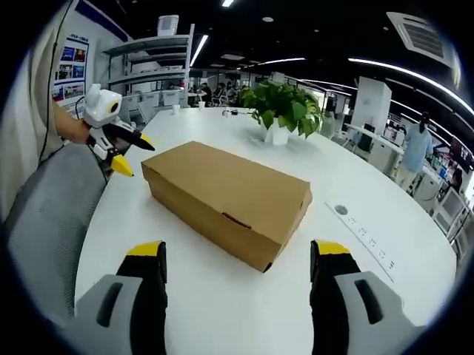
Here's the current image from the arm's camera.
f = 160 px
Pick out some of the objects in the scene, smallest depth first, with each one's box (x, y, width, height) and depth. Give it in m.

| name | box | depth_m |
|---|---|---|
| brown cardboard box | [141, 141, 171, 131] | 0.194 |
| green potted plant | [241, 81, 81, 64] | 0.564 |
| gray mesh chair | [118, 101, 13, 23] | 1.458 |
| gray metal shelf | [106, 70, 81, 15] | 1.705 |
| white storage bin | [122, 93, 18, 18] | 1.727 |
| white storage bin | [142, 91, 19, 15] | 1.911 |
| white storage bin | [161, 89, 21, 17] | 1.974 |
| gray metal shelf | [128, 52, 59, 12] | 2.558 |

